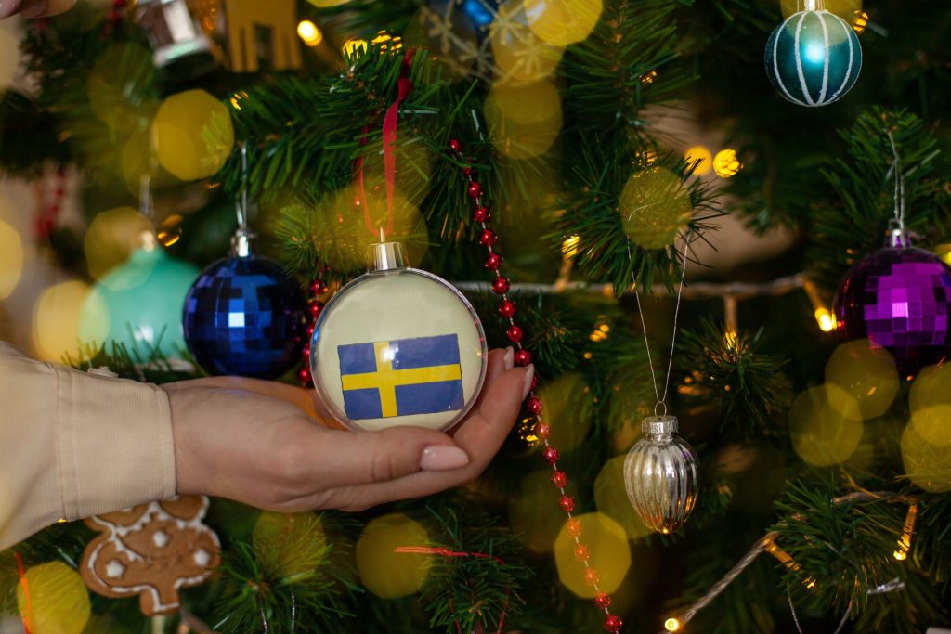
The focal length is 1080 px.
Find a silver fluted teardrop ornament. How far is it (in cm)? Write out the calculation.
Pixel: (661, 475)
Edges: (657, 417), (665, 533)
Size in the image = sqrt((665 - 657)**2 + (533 - 417)**2) = 116 px
Physical size ~ 5.6 cm
Distance from the camera = focal length * physical size / size in the image = 1080 * 5.6 / 116 = 52.1 cm
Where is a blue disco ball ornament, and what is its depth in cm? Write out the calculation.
Pixel: (244, 318)
Edges: (201, 273), (291, 367)
Size in the image = sqrt((291 - 201)**2 + (367 - 273)**2) = 130 px
Physical size ~ 6.8 cm
Distance from the camera = focal length * physical size / size in the image = 1080 * 6.8 / 130 = 56.5 cm
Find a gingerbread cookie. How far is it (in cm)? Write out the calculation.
Pixel: (151, 552)
Edges: (82, 575), (214, 533)
Size in the image = sqrt((214 - 82)**2 + (575 - 533)**2) = 139 px
Physical size ~ 7.6 cm
Distance from the camera = focal length * physical size / size in the image = 1080 * 7.6 / 139 = 59.1 cm
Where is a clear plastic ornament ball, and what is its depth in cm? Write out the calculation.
Pixel: (397, 349)
Edges: (345, 286), (461, 420)
Size in the image = sqrt((461 - 345)**2 + (420 - 286)**2) = 177 px
Physical size ~ 8.3 cm
Distance from the camera = focal length * physical size / size in the image = 1080 * 8.3 / 177 = 50.6 cm
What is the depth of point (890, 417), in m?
0.589
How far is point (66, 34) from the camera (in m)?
0.674
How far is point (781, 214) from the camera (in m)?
0.681
